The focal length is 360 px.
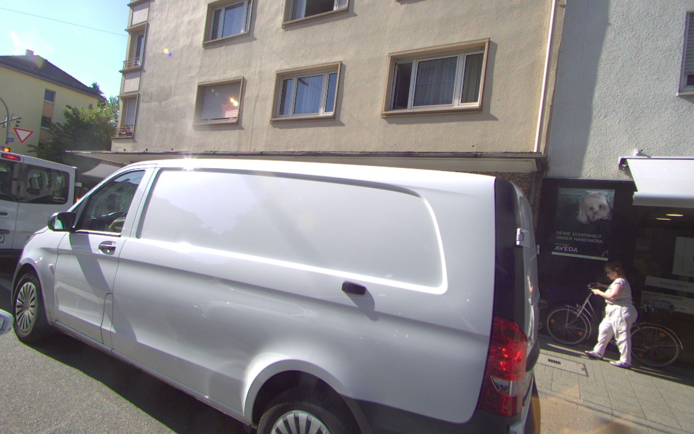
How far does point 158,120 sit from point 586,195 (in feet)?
45.8

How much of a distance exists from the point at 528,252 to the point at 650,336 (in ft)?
18.9

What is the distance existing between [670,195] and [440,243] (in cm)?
451

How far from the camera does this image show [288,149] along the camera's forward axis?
10.1 meters

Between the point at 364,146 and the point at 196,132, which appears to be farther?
the point at 196,132

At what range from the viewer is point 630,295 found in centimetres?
529

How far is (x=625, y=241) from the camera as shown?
19.7 ft

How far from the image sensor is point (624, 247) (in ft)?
19.8

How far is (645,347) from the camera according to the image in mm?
5510

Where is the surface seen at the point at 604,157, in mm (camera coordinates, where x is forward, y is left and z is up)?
(6299, -4521, 1177)

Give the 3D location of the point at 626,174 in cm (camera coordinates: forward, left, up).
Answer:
(612, -477, 86)

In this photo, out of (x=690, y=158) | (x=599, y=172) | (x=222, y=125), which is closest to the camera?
(x=690, y=158)

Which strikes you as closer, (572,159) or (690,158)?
(690,158)

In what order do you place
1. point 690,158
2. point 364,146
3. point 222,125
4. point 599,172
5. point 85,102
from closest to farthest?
point 690,158 → point 599,172 → point 364,146 → point 222,125 → point 85,102

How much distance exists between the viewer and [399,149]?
8.34 m

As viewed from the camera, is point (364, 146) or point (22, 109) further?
point (22, 109)

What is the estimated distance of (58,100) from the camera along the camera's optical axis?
38711 millimetres

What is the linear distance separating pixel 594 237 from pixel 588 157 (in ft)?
4.59

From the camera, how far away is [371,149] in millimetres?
8702

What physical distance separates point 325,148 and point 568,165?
5556 millimetres

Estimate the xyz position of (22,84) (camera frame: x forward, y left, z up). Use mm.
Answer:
(36089, 33034, 13888)

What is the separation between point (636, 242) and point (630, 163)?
1.26m

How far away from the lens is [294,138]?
10031mm
